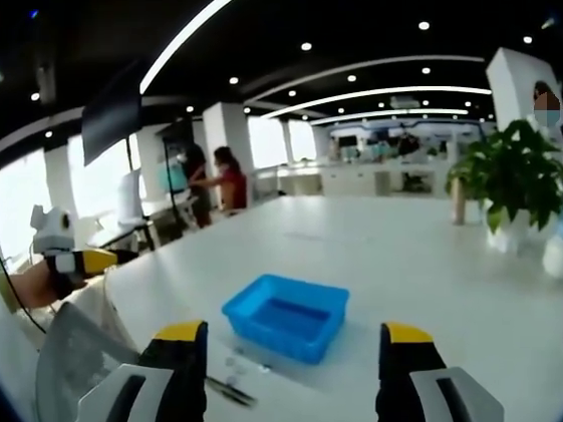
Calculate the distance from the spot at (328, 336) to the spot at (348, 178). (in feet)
8.4 ft
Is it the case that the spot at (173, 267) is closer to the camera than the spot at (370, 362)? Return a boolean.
false
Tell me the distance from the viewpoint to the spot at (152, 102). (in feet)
9.9 ft
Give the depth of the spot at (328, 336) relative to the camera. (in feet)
0.8 ft
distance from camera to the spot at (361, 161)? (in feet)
16.0 ft
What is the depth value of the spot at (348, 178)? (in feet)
8.6 ft
